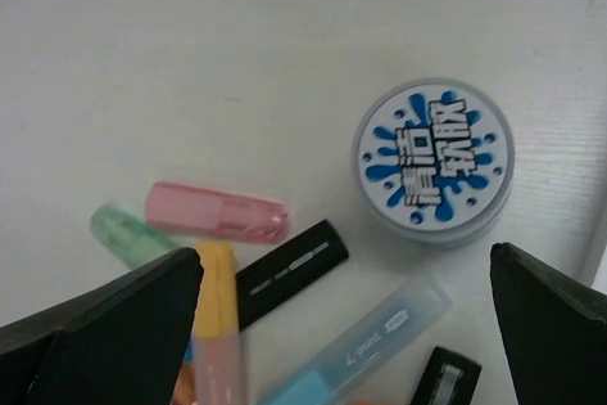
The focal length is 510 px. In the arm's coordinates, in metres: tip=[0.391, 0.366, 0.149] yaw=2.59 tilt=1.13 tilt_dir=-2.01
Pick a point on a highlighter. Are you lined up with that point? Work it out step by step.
Highlighter: at (386, 329)
Going straight down, the gripper lands at: (407, 282)
Offset right in the image ≈ -0.009 m
Offset up in the image ≈ -0.023 m
Image right, in the arm's axes = (cos(yaw), sin(yaw)) = (cos(2.59), sin(2.59)) = (-0.852, 0.524)
Image up, in the arm's axes = (-sin(yaw), cos(yaw)) = (-0.524, -0.852)
Move = offset right × image right + offset up × image up = -0.009 × (-0.852, 0.524) + (-0.023) × (-0.524, -0.852) = (0.020, 0.015) m
New position = tip + move = (0.391, 0.366) + (0.020, 0.015) = (0.411, 0.381) m
Length of the move = √(0.020² + 0.015²) = 0.025 m
Lined up (within 0.02 m)? 0.025 ≥ 0.02, so no
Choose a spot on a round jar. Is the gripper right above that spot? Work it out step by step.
Round jar: at (431, 165)
Going straight down, the gripper lands at: (407, 282)
Offset right in the image ≈ 0.022 m
Offset up in the image ≈ 0.038 m
Image right, in the arm's axes = (cos(yaw), sin(yaw)) = (cos(2.59), sin(2.59)) = (-0.852, 0.524)
Image up, in the arm's axes = (-sin(yaw), cos(yaw)) = (-0.524, -0.852)
Move = offset right × image right + offset up × image up = 0.022 × (-0.852, 0.524) + 0.038 × (-0.524, -0.852) = (-0.039, -0.021) m
New position = tip + move = (0.391, 0.366) + (-0.039, -0.021) = (0.352, 0.345) m
Length of the move = √((-0.039)² + (-0.021)²) = 0.044 m
Lined up (within 0.02 m)? 0.044 ≥ 0.02, so no
